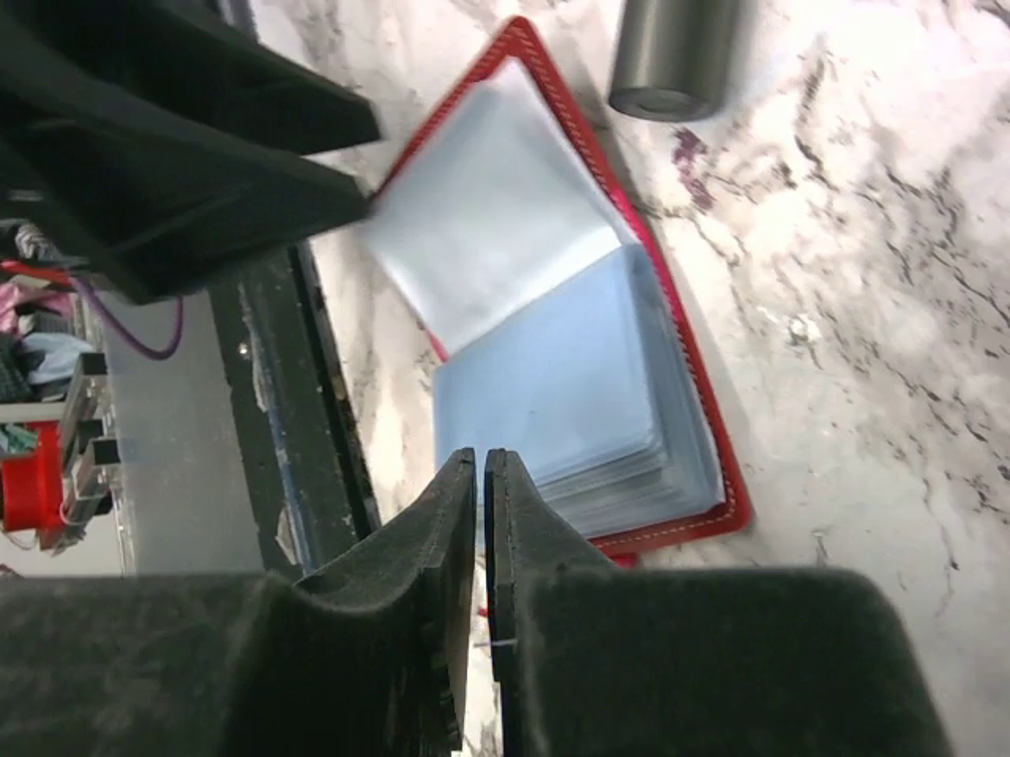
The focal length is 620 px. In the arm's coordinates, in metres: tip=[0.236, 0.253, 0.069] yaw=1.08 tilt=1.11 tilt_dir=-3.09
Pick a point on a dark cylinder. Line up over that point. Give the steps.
Dark cylinder: at (674, 46)
Spot straight below the gripper: (566, 453)
Gap right in the image ≈ 0.035 m
Gap up in the image ≈ 0.099 m
Image right, in the arm's axes = (cos(yaw), sin(yaw)) = (cos(1.08), sin(1.08)) = (0.471, 0.882)
Image up, in the arm's axes = (-sin(yaw), cos(yaw)) = (-0.882, 0.471)
Move = gap right × image right + gap up × image up = 0.035 × (0.471, 0.882) + 0.099 × (-0.882, 0.471) = (-0.071, 0.077) m
Target = tip + move = (0.236, 0.253) + (-0.071, 0.077) = (0.165, 0.330) m
Length of the move = √((-0.071)² + 0.077²) = 0.105 m
Lined up before the move (within 0.02 m)? 0.105 ≥ 0.02, so no
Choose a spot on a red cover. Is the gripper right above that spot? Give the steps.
Red cover: at (516, 43)
Spot straight below the gripper: (566, 453)
Gap right in the image ≈ -0.013 m
Gap up in the image ≈ 0.118 m
Image right, in the arm's axes = (cos(yaw), sin(yaw)) = (cos(1.08), sin(1.08)) = (0.471, 0.882)
Image up, in the arm's axes = (-sin(yaw), cos(yaw)) = (-0.882, 0.471)
Move = gap right × image right + gap up × image up = -0.013 × (0.471, 0.882) + 0.118 × (-0.882, 0.471) = (-0.110, 0.044) m
Target = tip + move = (0.236, 0.253) + (-0.110, 0.044) = (0.126, 0.297) m
Length of the move = √((-0.110)² + 0.044²) = 0.118 m
Lined up (within 0.02 m)? 0.118 ≥ 0.02, so no
